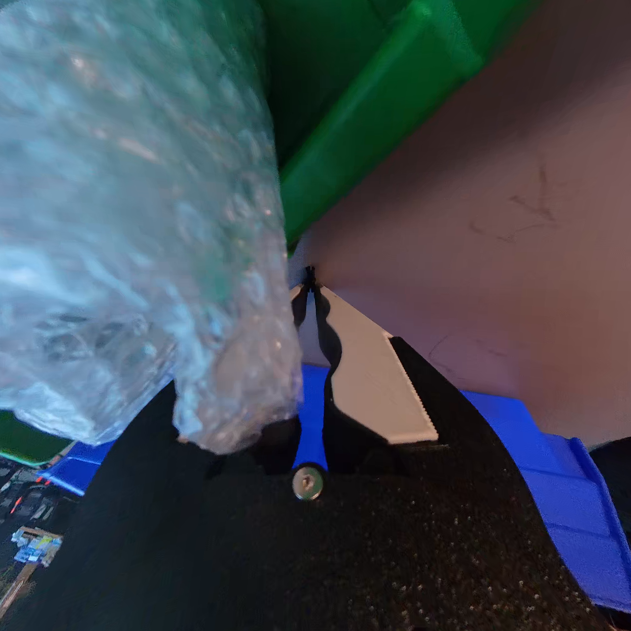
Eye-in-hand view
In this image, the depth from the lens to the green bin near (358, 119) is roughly 2.3 inches.
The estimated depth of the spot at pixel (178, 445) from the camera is 2.5 inches.
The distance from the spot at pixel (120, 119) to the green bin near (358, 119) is 1.8 inches.
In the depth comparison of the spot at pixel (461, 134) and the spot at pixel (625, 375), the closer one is the spot at pixel (461, 134).
